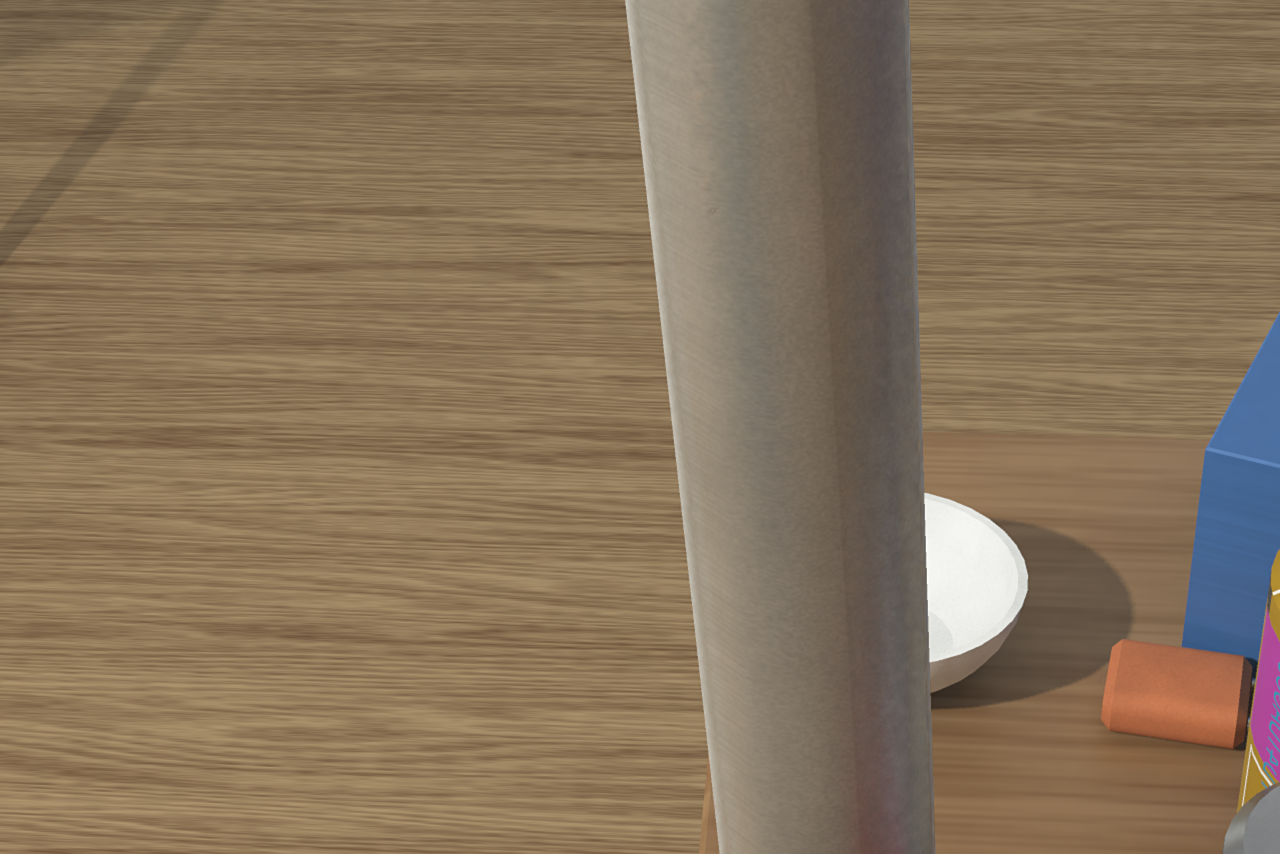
Estimate how far from the lens the plug at (1177,693) is.
(1) 0.42 meters
(2) 0.79 meters
(3) 1.47 meters
(4) 0.23 meters

(2) 0.79 meters

Pick the nearer of pixel (474,471) and pixel (869,8).
(1) pixel (474,471)
(2) pixel (869,8)

(2) pixel (869,8)

Tell me the distance from the viewpoint to pixel (794,411).
(1) 0.44 meters
(2) 0.68 meters

(1) 0.44 meters

Would you say pixel (275,503) or pixel (18,812) is farther from the camera?
(1) pixel (18,812)
(2) pixel (275,503)

(2) pixel (275,503)

How much distance separates the camera from pixel (1201,432)?
(1) 1.02 meters
(2) 2.12 meters
(3) 4.40 meters
(4) 0.49 meters

(2) 2.12 meters

